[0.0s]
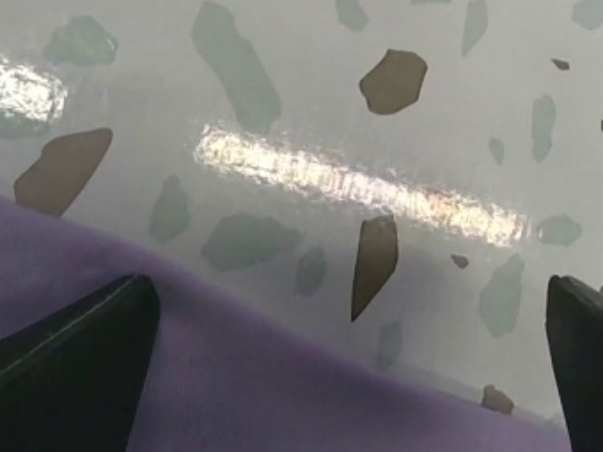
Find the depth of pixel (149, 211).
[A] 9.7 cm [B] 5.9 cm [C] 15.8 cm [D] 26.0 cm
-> C
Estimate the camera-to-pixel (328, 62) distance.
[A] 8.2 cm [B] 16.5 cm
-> B
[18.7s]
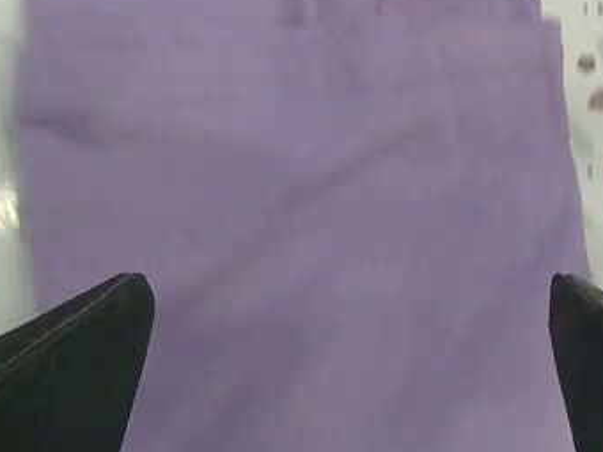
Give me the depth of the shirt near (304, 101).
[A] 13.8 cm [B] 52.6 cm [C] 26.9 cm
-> C
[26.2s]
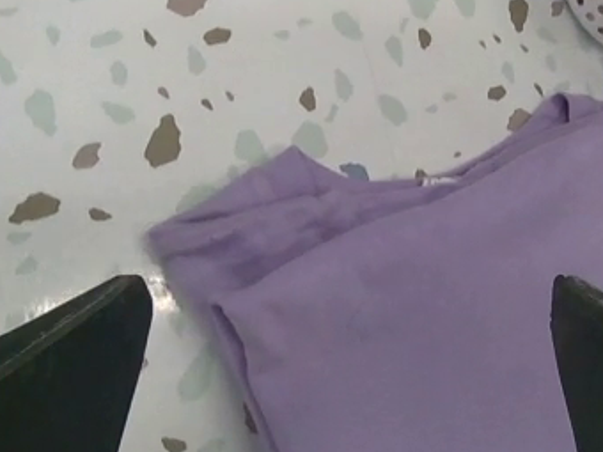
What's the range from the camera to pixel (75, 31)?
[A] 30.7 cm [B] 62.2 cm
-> A
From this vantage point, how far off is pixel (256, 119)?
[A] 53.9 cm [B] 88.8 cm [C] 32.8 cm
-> C
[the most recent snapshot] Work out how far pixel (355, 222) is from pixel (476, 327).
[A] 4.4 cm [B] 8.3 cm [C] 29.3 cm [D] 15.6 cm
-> B
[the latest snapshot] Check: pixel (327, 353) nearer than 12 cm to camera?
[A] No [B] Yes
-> A
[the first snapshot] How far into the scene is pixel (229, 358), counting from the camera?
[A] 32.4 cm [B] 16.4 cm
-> B
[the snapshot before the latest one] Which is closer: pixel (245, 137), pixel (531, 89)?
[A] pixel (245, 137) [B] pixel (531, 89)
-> A
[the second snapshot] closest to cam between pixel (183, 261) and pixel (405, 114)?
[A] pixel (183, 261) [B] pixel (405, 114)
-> A
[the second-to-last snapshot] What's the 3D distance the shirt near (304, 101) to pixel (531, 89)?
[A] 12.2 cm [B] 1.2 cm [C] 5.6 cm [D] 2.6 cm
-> A
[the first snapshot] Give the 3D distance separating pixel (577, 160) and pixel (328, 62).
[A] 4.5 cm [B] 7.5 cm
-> B
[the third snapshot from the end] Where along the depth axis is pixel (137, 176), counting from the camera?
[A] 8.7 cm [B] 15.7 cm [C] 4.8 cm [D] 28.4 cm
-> B
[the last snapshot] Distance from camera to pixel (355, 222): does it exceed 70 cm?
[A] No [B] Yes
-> A
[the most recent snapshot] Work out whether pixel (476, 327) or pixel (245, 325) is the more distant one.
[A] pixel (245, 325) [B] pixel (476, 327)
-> B
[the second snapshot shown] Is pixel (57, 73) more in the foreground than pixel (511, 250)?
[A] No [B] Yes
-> B
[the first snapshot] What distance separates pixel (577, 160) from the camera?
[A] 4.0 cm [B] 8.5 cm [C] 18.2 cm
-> C
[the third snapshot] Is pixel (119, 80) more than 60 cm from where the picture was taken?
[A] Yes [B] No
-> B
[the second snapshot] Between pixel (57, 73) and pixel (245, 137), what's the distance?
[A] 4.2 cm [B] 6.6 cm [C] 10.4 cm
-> B
